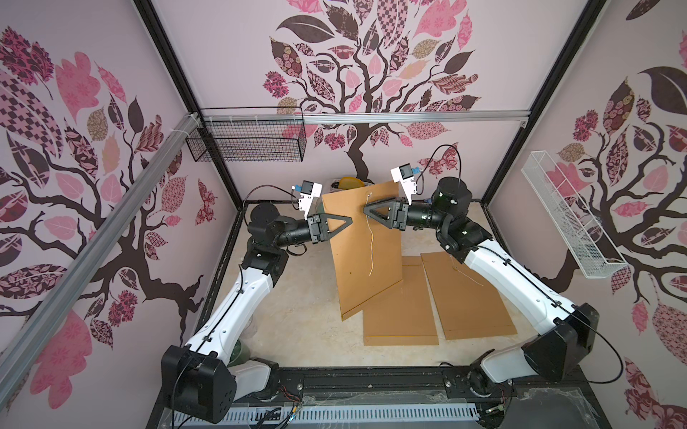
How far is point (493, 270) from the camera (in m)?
0.493
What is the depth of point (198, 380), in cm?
38.7
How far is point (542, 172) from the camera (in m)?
0.838
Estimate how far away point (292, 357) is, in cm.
81.3
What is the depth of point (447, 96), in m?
0.905
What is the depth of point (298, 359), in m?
0.808
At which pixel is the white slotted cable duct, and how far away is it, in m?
(389, 412), 0.713 m
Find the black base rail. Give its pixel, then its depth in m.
(542, 397), 0.737 m
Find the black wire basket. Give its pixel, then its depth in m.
(235, 142), 1.224 m
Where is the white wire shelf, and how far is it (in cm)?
(552, 190), 87.2 cm
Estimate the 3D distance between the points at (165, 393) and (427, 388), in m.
0.659
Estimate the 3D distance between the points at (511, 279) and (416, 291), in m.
0.492
